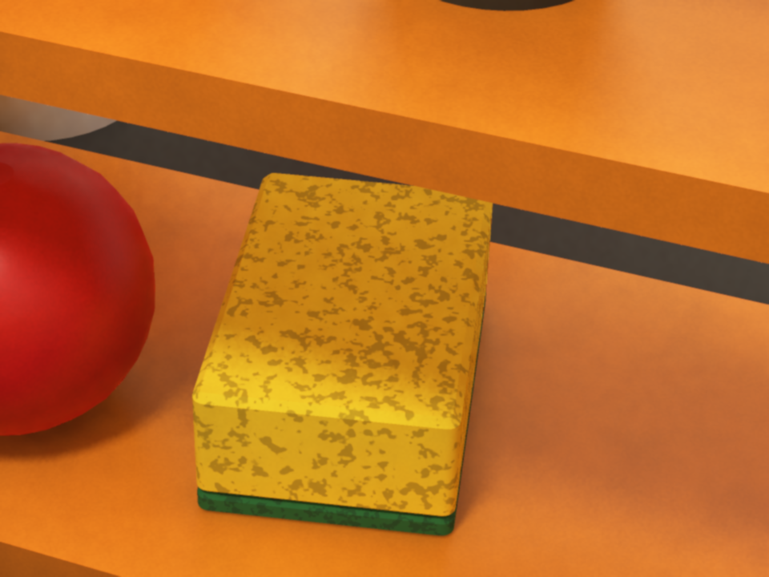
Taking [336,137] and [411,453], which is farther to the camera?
[411,453]

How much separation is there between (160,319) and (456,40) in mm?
194

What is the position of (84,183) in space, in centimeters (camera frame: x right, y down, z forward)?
(-7.7, -2.7, 47.4)

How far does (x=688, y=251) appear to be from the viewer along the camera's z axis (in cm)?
59.7

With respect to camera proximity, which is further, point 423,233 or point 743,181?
point 423,233

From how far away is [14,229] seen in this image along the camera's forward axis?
0.454 meters

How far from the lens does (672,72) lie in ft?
1.191

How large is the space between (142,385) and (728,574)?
0.551ft

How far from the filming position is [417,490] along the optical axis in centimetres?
46.0

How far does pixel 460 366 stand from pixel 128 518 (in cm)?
9.4

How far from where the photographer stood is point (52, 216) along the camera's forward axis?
459mm

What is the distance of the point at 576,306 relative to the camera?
54.7 cm

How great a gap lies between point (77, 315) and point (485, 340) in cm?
13.0

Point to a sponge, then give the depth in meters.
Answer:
[345, 357], 0.464 meters

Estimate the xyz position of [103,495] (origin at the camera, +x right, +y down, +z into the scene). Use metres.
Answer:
(-0.073, 0.054, 0.478)

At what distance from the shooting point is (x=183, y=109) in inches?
14.36

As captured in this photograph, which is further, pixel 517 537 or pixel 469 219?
pixel 469 219

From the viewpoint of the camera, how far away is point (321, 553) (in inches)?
18.25
